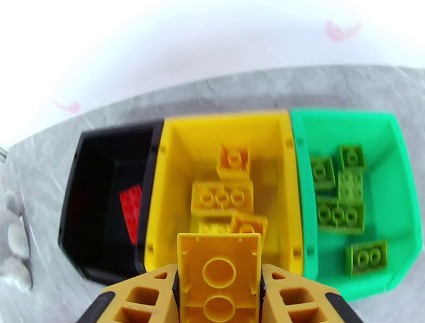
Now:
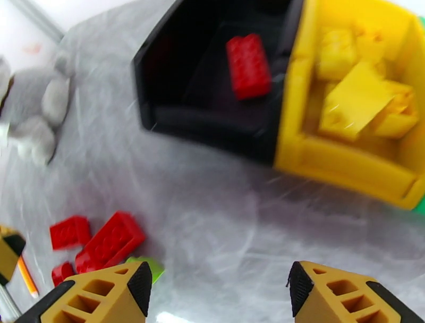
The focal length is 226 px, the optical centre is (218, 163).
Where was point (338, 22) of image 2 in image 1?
[206, 149]
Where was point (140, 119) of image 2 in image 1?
[80, 275]
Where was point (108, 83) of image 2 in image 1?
[51, 226]
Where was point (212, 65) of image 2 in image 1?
[116, 214]
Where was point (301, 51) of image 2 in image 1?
[151, 242]
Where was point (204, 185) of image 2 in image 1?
hidden
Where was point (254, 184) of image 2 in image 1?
hidden
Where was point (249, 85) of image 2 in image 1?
hidden
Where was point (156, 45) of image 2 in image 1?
[68, 227]
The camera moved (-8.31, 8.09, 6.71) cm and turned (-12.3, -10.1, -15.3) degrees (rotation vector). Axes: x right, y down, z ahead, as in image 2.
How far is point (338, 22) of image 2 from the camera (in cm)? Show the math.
Same point in image 1: (206, 149)
Lens distortion: too large to triangulate
Depth by eye: about 16.7 cm
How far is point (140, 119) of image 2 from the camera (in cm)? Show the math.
Same point in image 1: (80, 275)
Lens distortion: too large to triangulate
Depth by eye: about 18.6 cm
